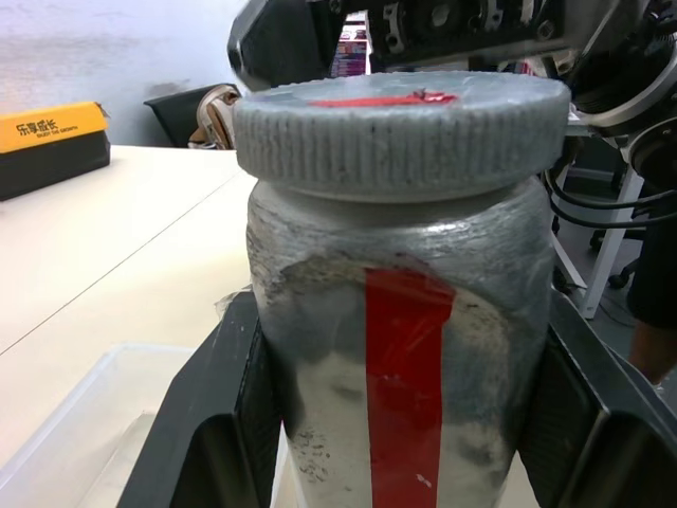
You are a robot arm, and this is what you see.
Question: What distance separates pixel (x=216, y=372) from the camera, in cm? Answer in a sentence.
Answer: Measured from the camera, pixel (x=216, y=372) is 6.4 centimetres away.

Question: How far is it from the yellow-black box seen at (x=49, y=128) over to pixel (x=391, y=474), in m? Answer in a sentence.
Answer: From the yellow-black box seen at (x=49, y=128) to pixel (x=391, y=474) it is 0.702 metres.

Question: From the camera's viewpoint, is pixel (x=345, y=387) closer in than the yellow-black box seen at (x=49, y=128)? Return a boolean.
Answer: True

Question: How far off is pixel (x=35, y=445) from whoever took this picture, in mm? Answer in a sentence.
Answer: From the lens, pixel (x=35, y=445) is about 220 millimetres away.

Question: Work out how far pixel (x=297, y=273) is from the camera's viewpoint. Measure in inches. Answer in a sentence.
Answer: The distance between the lens and pixel (x=297, y=273) is 2.3 inches.

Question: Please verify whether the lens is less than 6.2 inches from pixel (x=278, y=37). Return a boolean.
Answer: True

